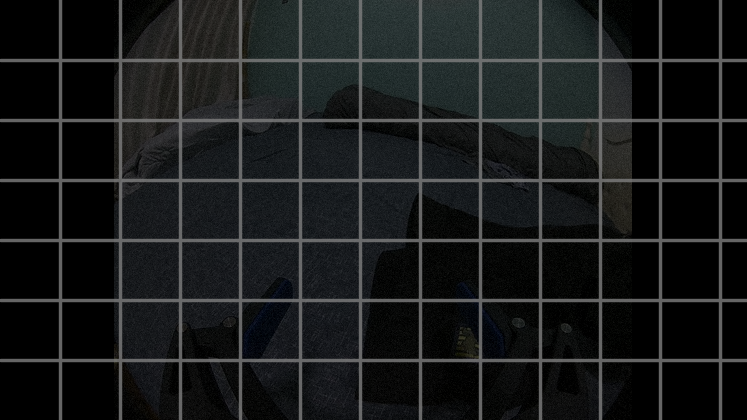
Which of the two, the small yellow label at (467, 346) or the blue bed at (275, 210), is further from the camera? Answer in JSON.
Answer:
{"value": "blue bed"}
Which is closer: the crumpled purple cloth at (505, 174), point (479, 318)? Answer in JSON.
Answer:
{"value": "point (479, 318)"}
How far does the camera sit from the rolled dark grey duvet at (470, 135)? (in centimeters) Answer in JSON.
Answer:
{"value_cm": 82.8}
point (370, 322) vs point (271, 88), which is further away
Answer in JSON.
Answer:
{"value": "point (271, 88)"}
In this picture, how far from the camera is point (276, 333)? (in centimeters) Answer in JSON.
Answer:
{"value_cm": 15.2}
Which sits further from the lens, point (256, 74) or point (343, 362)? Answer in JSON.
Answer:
{"value": "point (256, 74)"}
